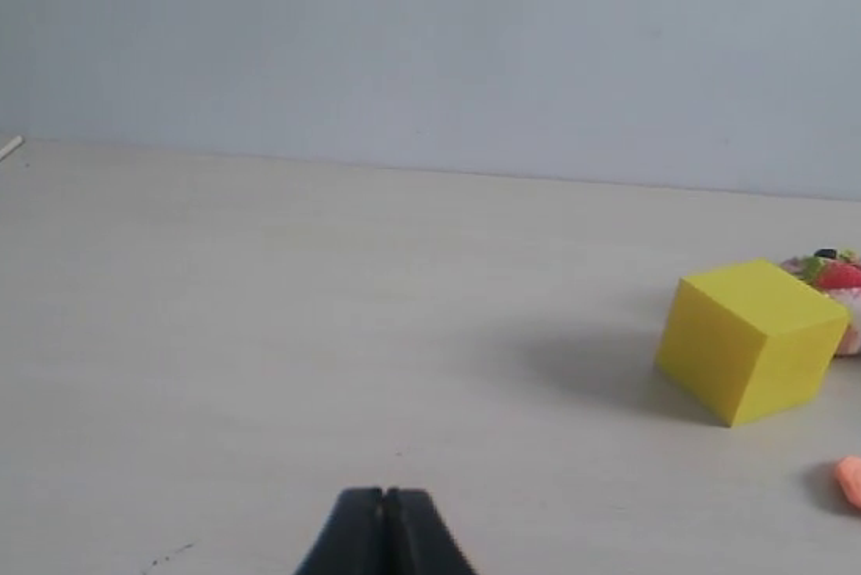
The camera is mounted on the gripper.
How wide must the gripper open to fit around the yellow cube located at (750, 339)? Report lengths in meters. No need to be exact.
0.09 meters
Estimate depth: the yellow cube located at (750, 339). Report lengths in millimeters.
377 millimeters
